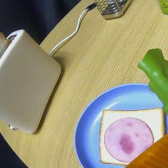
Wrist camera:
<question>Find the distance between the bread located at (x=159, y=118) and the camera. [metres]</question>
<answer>~0.228 metres</answer>
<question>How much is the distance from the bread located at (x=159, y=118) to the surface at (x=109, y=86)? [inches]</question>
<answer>~5.9 inches</answer>
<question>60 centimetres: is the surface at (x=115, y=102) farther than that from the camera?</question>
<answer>nope</answer>
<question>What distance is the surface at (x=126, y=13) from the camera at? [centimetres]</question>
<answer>~47.9 centimetres</answer>
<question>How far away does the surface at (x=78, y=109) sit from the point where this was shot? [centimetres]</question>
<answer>~38.7 centimetres</answer>
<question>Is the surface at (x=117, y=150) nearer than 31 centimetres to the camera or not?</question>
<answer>yep</answer>
